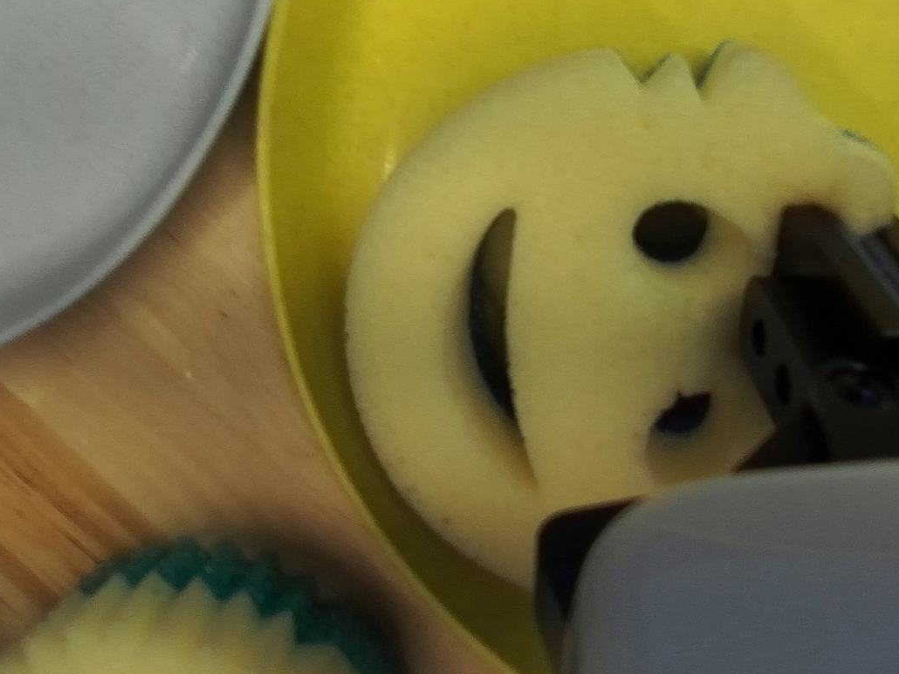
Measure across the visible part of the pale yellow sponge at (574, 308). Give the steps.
Physical size ≈ 10.6 cm
Endpoints: (407, 500), (783, 69)
Apparent size = √((783 − 407)² + (500 − 69)²) = 572 px
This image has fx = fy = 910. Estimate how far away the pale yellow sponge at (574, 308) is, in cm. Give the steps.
Depth = focal length × physical size / apparent size = 910 × 10.6 / 572 = 16.9 cm
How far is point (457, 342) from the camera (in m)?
0.172
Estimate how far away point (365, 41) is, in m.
0.189
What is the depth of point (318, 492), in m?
0.220
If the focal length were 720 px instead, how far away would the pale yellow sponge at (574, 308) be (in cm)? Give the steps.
Depth = focal length × physical size / apparent size = 720 × 10.6 / 572 = 13.3 cm
